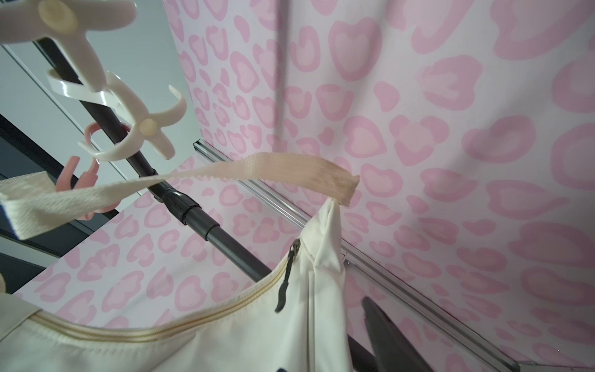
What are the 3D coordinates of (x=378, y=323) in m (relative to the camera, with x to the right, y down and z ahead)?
(0.028, 0.043, 0.070)

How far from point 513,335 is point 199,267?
62.2 cm

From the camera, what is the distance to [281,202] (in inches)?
22.37

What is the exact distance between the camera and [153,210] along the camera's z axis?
58.8 cm

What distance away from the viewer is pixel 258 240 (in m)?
0.542

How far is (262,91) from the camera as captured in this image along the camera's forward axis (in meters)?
0.396

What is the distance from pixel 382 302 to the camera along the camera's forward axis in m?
0.480

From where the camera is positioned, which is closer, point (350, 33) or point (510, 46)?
point (510, 46)

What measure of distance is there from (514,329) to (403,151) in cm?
34.3

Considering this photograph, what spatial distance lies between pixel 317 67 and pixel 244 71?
0.160 metres

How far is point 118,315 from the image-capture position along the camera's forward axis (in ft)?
1.475

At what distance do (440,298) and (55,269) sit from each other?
33.87 inches

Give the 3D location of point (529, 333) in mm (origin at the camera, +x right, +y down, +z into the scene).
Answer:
(373, 215, 329)

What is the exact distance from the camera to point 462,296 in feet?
1.202

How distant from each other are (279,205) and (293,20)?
38.6cm

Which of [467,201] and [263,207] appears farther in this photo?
[263,207]

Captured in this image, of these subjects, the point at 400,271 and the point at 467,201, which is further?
the point at 400,271

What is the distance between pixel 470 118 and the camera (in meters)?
0.225

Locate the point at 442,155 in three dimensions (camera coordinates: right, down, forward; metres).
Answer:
(0.186, -0.037, 0.262)

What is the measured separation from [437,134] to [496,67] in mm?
75

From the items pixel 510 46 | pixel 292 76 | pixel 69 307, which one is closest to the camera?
pixel 510 46

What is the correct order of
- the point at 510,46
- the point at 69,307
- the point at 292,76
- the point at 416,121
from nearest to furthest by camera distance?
the point at 510,46
the point at 416,121
the point at 292,76
the point at 69,307

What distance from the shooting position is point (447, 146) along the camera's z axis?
253 millimetres
